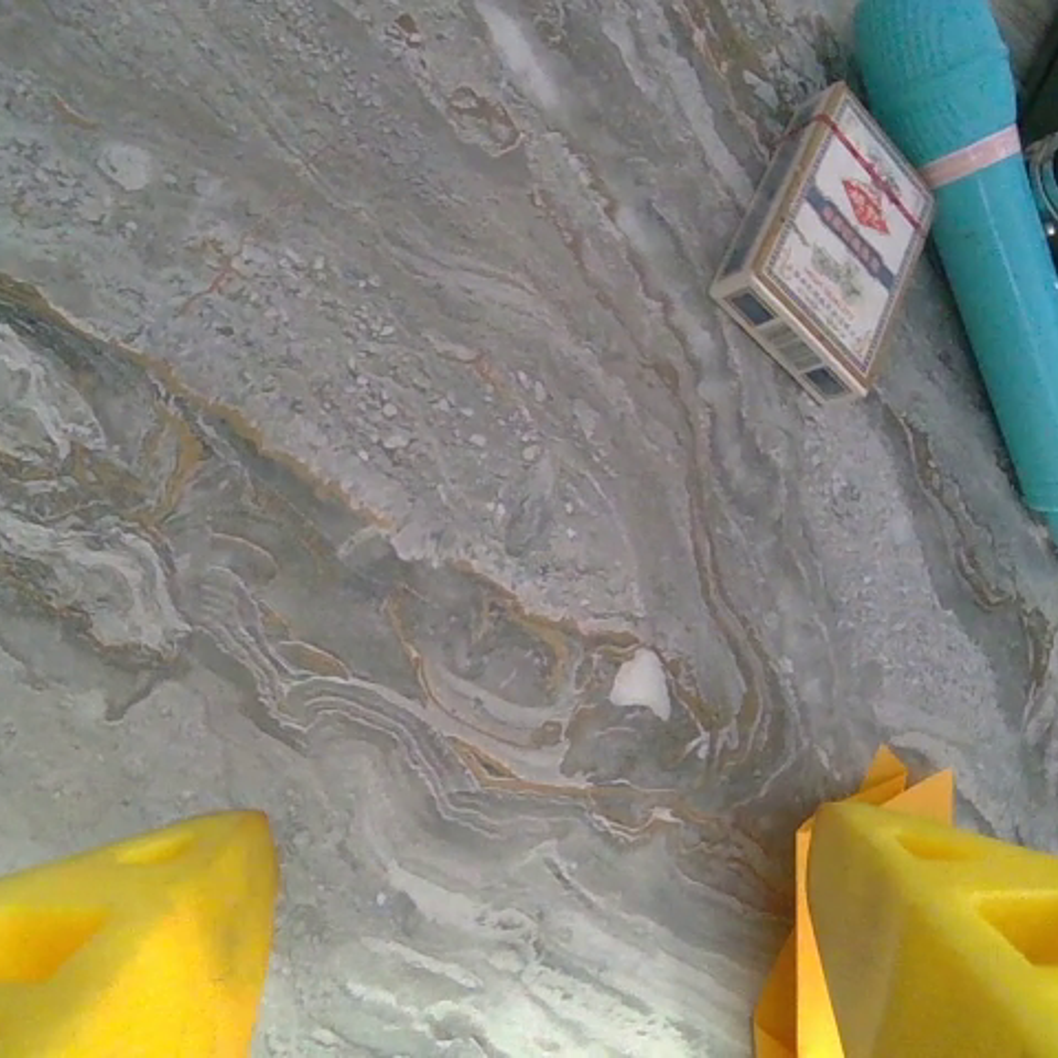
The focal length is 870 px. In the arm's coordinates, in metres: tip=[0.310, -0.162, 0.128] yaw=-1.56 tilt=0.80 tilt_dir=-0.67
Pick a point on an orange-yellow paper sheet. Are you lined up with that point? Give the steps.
Orange-yellow paper sheet: at (792, 1026)
Spot straight below the gripper: (260, 755)
Gap right in the picture: about 0.158 m
Gap up in the picture: about -0.088 m
Picture right, in the arm's axes = (cos(yaw), sin(yaw)) = (cos(-1.56), sin(-1.56)) = (0.011, -1.000)
Picture up, in the arm's axes = (-sin(yaw), cos(yaw)) = (1.000, 0.011)
Move = gap right * picture right + gap up * picture up = 0.158 * (0.011, -1.000) + (-0.088) * (1.000, 0.011) = (-0.086, -0.159) m
New position = tip + move = (0.310, -0.162) + (-0.086, -0.159) = (0.224, -0.321) m
Distance to move = sqrt((-0.086)^2 + (-0.159)^2) = 0.181 m
Lined up (within 0.02 m)? 0.181 >= 0.02, so no
